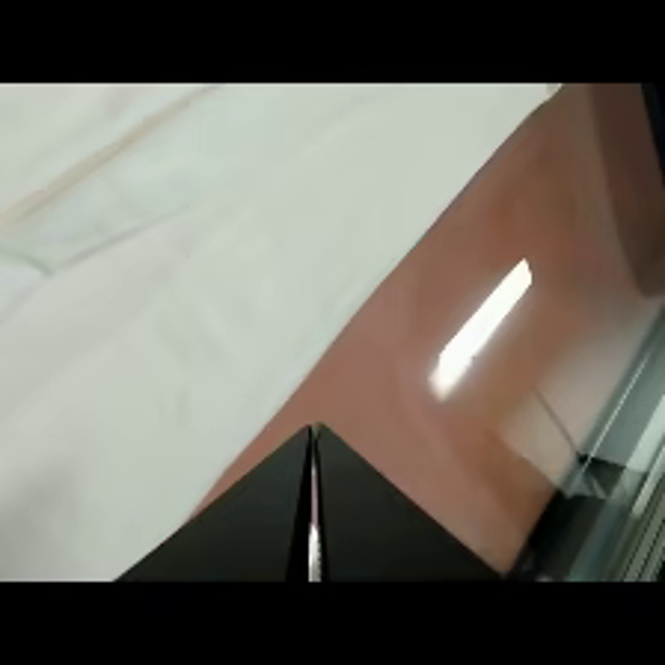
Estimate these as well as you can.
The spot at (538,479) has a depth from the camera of 20.7 inches.
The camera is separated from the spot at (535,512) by 20.8 inches.
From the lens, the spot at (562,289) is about 20.7 inches away.
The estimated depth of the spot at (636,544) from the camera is 25.2 inches.
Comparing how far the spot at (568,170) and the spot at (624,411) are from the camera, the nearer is the spot at (568,170).
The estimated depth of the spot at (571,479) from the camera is 22.5 inches.
